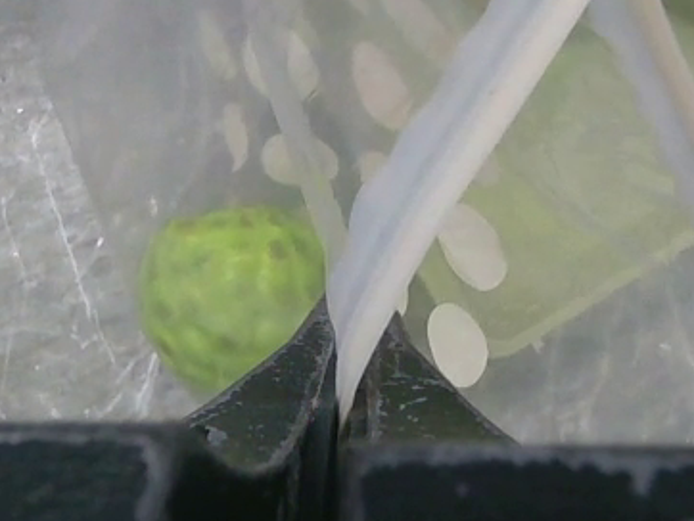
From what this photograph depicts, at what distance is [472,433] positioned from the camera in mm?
83

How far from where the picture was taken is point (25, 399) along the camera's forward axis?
1.172ft

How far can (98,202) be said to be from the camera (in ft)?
1.21

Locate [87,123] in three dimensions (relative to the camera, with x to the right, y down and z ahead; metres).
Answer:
(-0.126, -0.067, 0.369)

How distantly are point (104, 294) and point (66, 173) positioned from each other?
0.201 feet

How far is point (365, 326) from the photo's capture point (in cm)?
11.4

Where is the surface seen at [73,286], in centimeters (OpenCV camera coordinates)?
(-12.8, 1.2, 36.3)

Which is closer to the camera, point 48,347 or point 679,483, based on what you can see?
point 679,483

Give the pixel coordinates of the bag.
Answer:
[357,71]

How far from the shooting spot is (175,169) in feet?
1.19

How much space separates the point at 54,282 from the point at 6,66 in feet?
0.36

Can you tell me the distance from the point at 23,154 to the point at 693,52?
1.182 ft

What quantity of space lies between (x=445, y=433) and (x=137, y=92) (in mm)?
322

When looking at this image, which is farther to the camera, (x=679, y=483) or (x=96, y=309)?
(x=96, y=309)

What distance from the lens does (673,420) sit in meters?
0.39

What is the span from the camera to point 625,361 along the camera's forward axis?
38.8cm

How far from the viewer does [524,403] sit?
1.250 ft
